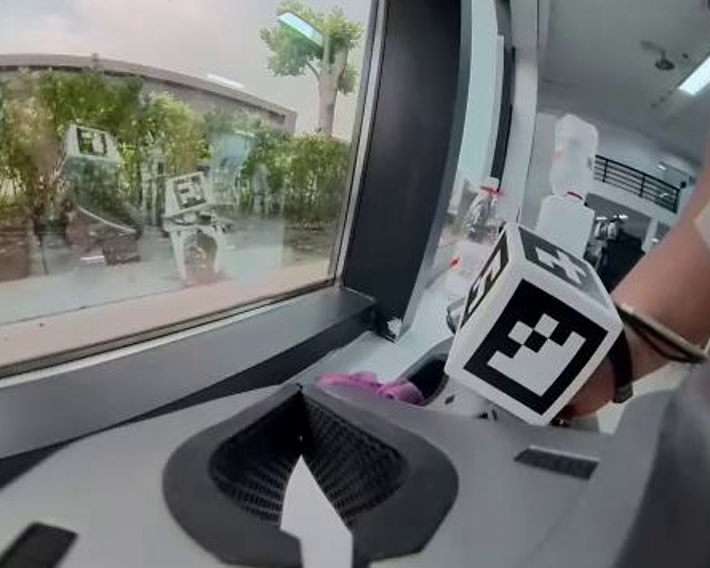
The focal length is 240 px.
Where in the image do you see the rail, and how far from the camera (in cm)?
(106, 391), 10.5 cm

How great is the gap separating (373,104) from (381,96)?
0.050 ft

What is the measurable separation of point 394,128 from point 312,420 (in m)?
0.326

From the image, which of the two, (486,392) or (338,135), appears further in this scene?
(338,135)

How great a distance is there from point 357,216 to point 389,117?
141 mm

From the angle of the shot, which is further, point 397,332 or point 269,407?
point 397,332

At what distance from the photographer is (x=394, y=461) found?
0.202 feet

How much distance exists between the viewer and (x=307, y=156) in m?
0.302

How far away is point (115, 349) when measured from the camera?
14.1 centimetres

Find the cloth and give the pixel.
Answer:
(368, 384)

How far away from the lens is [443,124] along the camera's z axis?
25.5 centimetres

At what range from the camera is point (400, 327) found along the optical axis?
1.137 ft

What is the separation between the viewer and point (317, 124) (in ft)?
0.980

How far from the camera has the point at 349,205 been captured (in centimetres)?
34.0

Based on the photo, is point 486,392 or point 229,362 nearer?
point 486,392

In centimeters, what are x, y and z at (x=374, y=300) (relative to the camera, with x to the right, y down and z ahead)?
(2.9, 2.3, 35.6)

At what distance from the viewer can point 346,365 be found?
0.290m

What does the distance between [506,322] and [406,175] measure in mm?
246

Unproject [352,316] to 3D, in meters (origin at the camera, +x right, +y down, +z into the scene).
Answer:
(-0.002, 0.040, 0.305)
